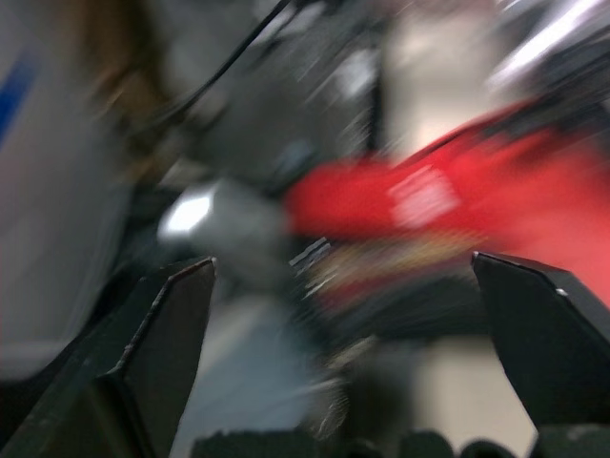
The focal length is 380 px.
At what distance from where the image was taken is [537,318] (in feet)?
0.255

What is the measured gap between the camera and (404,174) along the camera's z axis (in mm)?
249

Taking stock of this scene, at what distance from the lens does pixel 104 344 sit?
62 mm

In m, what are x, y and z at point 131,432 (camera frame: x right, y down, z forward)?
(-0.028, 0.034, 0.063)

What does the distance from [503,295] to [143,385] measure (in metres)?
0.082

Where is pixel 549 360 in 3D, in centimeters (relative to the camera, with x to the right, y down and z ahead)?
(4.9, 2.6, 7.3)

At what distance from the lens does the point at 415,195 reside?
0.789 ft

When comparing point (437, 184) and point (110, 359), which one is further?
point (437, 184)

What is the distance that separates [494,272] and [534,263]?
0.011 m

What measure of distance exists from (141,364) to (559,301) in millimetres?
78

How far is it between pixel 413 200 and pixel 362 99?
0.142 metres

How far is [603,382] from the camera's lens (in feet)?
0.205

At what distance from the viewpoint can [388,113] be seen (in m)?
0.322

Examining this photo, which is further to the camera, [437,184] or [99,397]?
[437,184]

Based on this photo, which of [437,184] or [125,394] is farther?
[437,184]

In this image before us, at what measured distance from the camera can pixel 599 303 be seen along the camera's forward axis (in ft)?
0.232

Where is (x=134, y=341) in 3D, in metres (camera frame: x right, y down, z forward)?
(-0.028, 0.019, 0.063)

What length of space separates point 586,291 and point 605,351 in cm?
1.6

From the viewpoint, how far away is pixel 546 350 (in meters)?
0.074

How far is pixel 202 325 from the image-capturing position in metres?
0.095

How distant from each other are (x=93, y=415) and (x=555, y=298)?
3.30 inches
